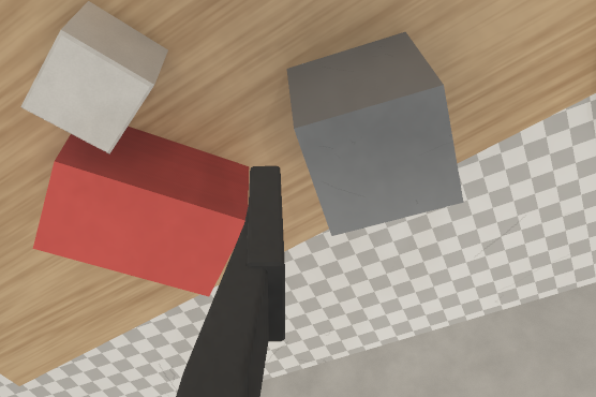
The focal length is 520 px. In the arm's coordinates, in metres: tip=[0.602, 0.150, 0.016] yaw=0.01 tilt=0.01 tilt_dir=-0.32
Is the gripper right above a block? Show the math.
Block: at (145, 209)
Going straight down, the gripper lands at: (417, 111)
Offset right in the image ≈ -0.094 m
Offset up in the image ≈ -0.044 m
Image right, in the arm's axes = (cos(yaw), sin(yaw)) = (cos(0.01), sin(0.01)) = (1.000, 0.010)
Image up, in the arm's axes = (-sin(yaw), cos(yaw)) = (-0.010, 1.000)
Move = offset right × image right + offset up × image up = -0.094 × (1.000, 0.010) + (-0.044) × (-0.010, 1.000) = (-0.094, -0.045) m
New position = tip + move = (0.602, 0.150) + (-0.094, -0.045) = (0.508, 0.105) m
Distance to move = √((-0.094)² + (-0.045)²) = 0.104 m
Lined up (within 0.02 m)? 0.104 ≥ 0.02, so no
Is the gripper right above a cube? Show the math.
Cube: at (374, 134)
Going straight down, the gripper lands at: (417, 111)
Offset right in the image ≈ -0.012 m
Offset up in the image ≈ -0.008 m
Image right, in the arm's axes = (cos(yaw), sin(yaw)) = (cos(0.01), sin(0.01)) = (1.000, 0.010)
Image up, in the arm's axes = (-sin(yaw), cos(yaw)) = (-0.010, 1.000)
Move = offset right × image right + offset up × image up = -0.012 × (1.000, 0.010) + (-0.008) × (-0.010, 1.000) = (-0.012, -0.008) m
New position = tip + move = (0.602, 0.150) + (-0.012, -0.008) = (0.590, 0.142) m
Distance to move = √((-0.012)² + (-0.008)²) = 0.014 m
Lined up (within 0.02 m)? 0.014 < 0.02, so yes
